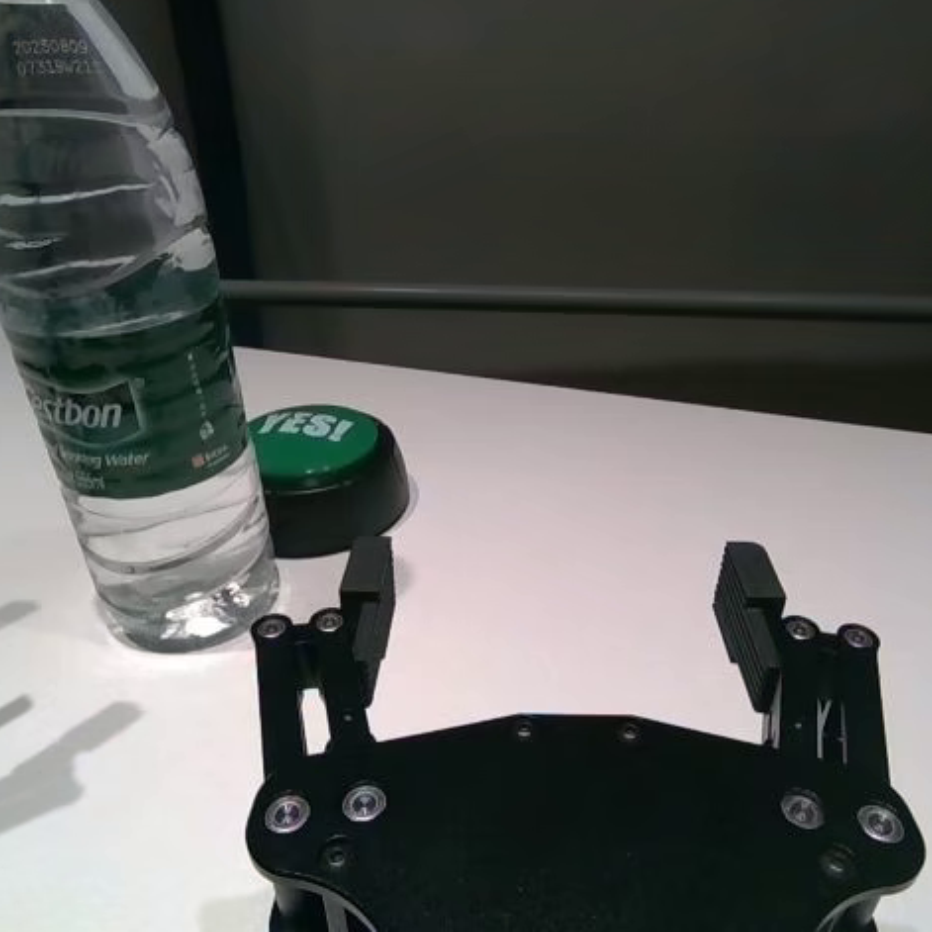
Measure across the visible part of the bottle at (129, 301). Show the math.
Real size ≈ 5.7 cm
Edges: (7, 339), (216, 275)
Apparent size = √((216 - 7)² + (339 - 275)²) = 219 px
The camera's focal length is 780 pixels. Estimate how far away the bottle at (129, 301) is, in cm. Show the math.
Depth = focal length · real size / apparent size = 780 · 5.7 / 219 = 20.3 cm
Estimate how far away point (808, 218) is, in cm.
84.1
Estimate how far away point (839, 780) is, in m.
0.11
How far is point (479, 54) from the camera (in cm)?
79.9
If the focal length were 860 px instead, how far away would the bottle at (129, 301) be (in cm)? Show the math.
Depth = focal length · real size / apparent size = 860 · 5.7 / 219 = 22.4 cm
